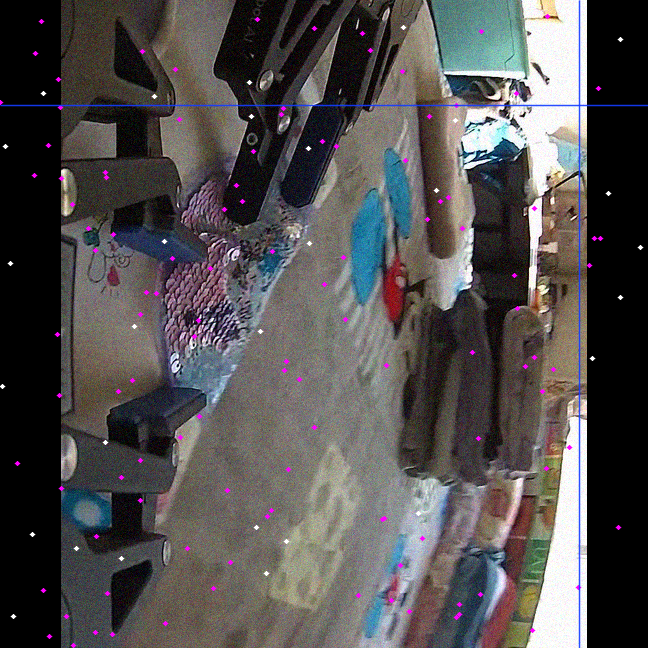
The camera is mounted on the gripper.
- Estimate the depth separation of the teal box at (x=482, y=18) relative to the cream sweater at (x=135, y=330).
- About 96.2 centimetres.
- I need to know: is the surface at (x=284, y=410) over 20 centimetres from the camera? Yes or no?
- Yes.
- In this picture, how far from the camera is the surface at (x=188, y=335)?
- About 14.9 centimetres.
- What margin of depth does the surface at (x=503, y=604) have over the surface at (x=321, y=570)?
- About 88.0 centimetres.
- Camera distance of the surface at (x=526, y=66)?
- About 116.1 centimetres.
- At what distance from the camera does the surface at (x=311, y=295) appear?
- About 31.4 centimetres.
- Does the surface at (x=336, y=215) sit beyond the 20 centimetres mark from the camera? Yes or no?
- Yes.
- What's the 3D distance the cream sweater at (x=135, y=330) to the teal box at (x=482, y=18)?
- About 145.7 centimetres.
